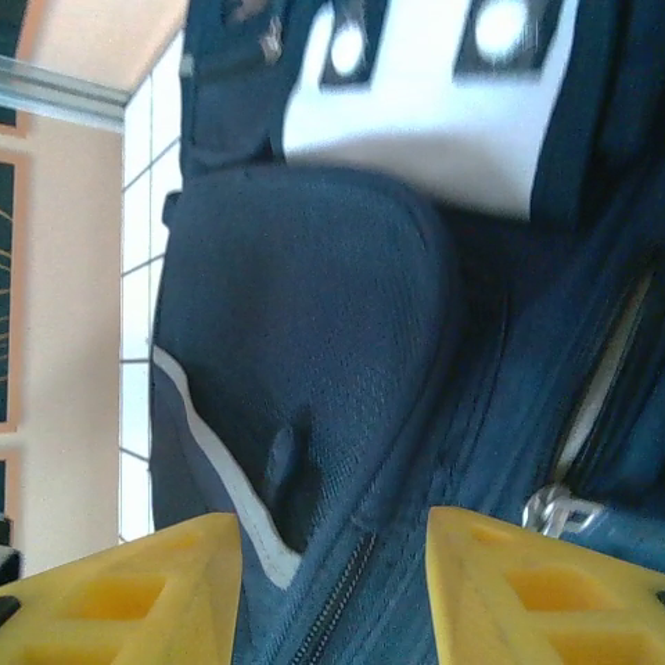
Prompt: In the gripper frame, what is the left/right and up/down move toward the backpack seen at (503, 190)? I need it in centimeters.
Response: 4.3 centimeters right; 4.5 centimeters up

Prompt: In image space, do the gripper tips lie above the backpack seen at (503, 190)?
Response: No

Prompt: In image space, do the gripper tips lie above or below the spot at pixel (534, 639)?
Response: Above

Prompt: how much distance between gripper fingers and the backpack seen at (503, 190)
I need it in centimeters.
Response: Approximately 9.4 centimeters

